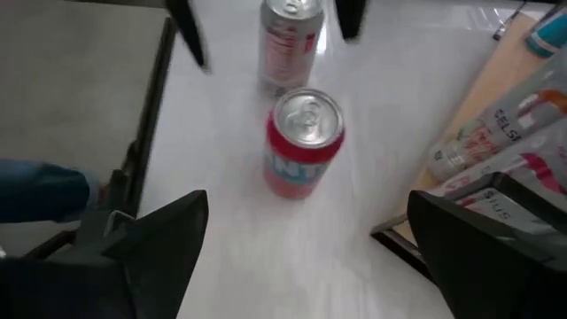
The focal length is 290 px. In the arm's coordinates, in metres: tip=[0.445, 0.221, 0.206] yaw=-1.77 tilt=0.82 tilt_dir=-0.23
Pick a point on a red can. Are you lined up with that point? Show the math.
Red can: pixel (304, 141)
Where the gripper would land, going straight down: (287, 264)
Offset right in the image ≈ 0.007 m
Offset up in the image ≈ 0.077 m
Image right, in the arm's axes = (cos(yaw), sin(yaw)) = (cos(-1.77), sin(-1.77)) = (-0.198, -0.980)
Image up, in the arm's axes = (-sin(yaw), cos(yaw)) = (0.980, -0.198)
Move = offset right × image right + offset up × image up = 0.007 × (-0.198, -0.980) + 0.077 × (0.980, -0.198) = (0.074, -0.022) m
Goal = tip + move = (0.445, 0.221) + (0.074, -0.022) = (0.519, 0.199) m
Length of the move = √(0.074² + (-0.022)²) = 0.077 m
Lined up (within 0.02 m)? 0.077 ≥ 0.02, so no
